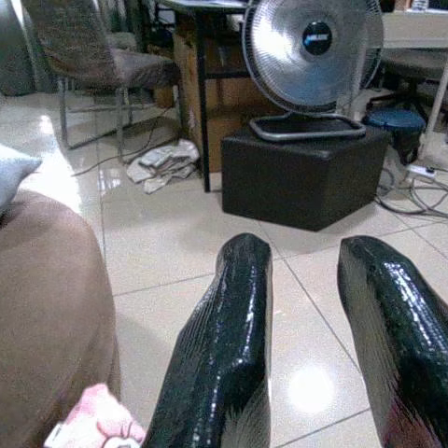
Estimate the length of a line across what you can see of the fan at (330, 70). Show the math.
Physical span ≈ 38.9 cm
Edges: (248, 70), (375, 70)
Span in the image = 375 - 248 = 127 px
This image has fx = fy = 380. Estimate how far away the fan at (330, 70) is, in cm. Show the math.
Distance from the camera = focal length * physical span / span in the image = 380 * 38.9 / 127 = 116.4 cm
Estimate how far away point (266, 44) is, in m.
1.11
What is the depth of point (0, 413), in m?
0.41
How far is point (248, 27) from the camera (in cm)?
108.8
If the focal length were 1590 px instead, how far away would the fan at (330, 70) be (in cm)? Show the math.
Distance from the camera = focal length * physical span / span in the image = 1590 * 38.9 / 127 = 487.0 cm
